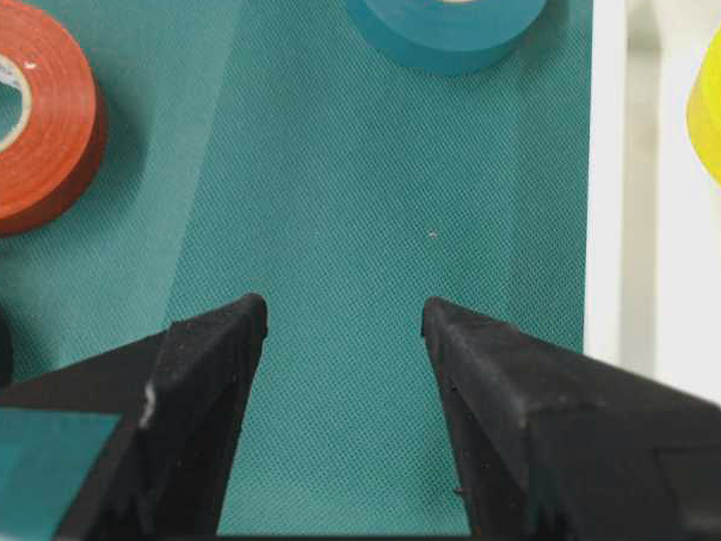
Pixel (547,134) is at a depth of 27.4cm.
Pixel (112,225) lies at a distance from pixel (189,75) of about 5.7cm.
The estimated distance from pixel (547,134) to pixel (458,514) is 13.3cm.
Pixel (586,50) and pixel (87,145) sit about 17.6cm from each other.
